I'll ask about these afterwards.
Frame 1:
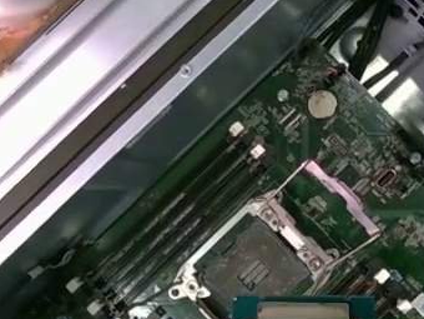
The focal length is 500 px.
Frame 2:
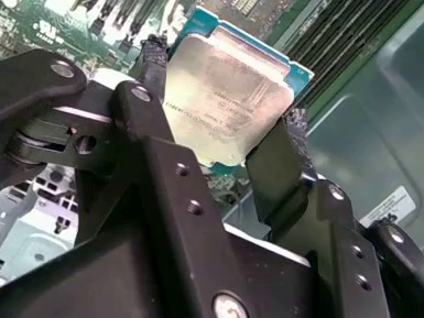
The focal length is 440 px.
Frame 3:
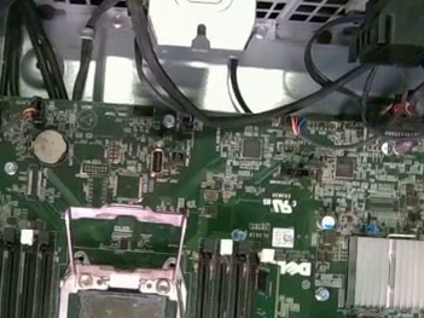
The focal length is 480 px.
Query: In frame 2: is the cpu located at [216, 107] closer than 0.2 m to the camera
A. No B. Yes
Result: B
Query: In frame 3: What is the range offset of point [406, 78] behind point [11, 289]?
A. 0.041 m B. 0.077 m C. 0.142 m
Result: A
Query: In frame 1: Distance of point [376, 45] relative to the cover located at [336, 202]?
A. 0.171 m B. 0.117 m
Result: B
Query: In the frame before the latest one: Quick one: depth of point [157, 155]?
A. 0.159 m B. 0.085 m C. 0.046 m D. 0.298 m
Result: B
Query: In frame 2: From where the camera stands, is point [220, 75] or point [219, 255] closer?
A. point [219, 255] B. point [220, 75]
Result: A
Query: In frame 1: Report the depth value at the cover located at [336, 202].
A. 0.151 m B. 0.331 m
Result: B
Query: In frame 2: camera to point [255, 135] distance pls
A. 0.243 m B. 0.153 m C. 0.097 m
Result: B
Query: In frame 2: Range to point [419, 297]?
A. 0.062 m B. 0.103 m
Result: B
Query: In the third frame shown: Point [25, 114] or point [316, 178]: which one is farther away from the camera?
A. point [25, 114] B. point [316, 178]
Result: B
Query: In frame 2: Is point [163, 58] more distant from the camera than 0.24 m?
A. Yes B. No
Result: B
